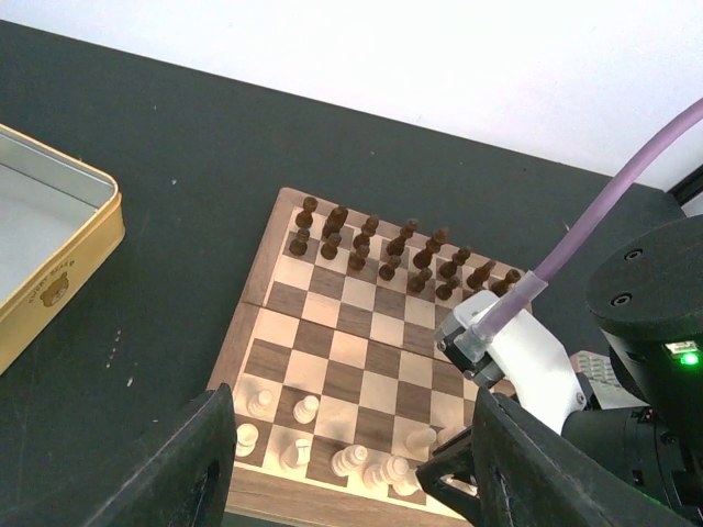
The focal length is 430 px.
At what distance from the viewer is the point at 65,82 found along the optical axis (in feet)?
1.499

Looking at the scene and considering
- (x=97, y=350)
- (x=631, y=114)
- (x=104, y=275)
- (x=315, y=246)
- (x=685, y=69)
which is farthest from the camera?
(x=631, y=114)

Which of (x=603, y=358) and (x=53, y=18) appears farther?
(x=53, y=18)

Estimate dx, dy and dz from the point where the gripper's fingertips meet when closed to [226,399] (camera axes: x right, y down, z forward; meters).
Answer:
(-0.027, -0.005, -0.005)

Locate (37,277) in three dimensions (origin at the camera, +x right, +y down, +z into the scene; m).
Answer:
(-0.208, 0.007, 0.281)

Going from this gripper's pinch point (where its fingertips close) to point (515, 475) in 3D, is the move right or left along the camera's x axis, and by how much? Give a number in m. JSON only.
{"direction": "right", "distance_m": 0.027}

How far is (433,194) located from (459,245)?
0.263 ft

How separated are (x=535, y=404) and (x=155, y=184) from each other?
38.0 centimetres

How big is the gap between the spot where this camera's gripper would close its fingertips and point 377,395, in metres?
0.257

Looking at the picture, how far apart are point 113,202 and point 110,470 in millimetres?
321

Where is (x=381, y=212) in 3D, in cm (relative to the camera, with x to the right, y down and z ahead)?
(3.3, -6.2, 49.9)

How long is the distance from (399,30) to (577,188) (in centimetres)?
37.3

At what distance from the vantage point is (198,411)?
7.9 centimetres

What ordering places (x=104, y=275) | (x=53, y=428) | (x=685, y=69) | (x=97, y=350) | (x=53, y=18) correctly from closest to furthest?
(x=53, y=428), (x=97, y=350), (x=104, y=275), (x=53, y=18), (x=685, y=69)

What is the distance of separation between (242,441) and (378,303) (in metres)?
0.174

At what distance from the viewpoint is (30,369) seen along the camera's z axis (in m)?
0.295

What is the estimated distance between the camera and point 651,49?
582 millimetres

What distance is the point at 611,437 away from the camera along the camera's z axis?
7.12 inches

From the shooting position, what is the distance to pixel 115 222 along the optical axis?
0.347m

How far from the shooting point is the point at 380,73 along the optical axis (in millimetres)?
583

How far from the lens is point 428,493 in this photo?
0.865 feet

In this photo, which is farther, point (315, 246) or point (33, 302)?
point (315, 246)

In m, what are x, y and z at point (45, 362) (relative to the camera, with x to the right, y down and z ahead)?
(-0.217, 0.068, 0.300)

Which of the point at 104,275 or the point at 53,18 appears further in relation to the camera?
the point at 53,18

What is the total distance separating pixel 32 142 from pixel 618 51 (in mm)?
689

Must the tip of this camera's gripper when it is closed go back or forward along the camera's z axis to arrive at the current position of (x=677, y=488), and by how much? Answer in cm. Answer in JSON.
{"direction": "forward", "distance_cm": 6.4}

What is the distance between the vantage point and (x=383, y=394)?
1.131 ft
